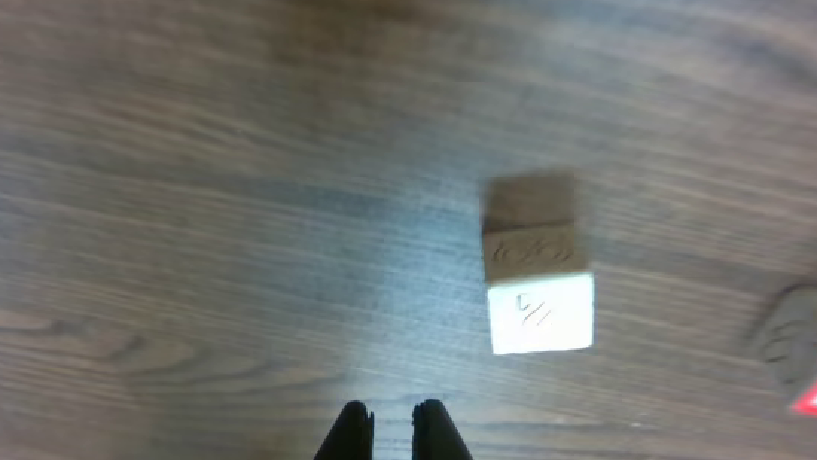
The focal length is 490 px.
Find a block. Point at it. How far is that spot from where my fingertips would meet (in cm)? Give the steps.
Where the fingertips would meet: at (380, 427), depth ≈ 9.5 cm
Block: at (808, 335), depth ≈ 16.2 cm
Forward = object depth - fingertip depth = 16.2 - 9.5 = 6.7 cm
Right of the fingertips ≈ 14.4 cm
Down from the fingertips ≈ -0.7 cm
Distance = √(forward² + right² + down²) = √(6.7² + 14.4² + (-0.7)²) = 15.9 cm
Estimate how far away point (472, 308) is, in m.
0.186
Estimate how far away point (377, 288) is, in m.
0.186
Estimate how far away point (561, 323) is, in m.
0.134
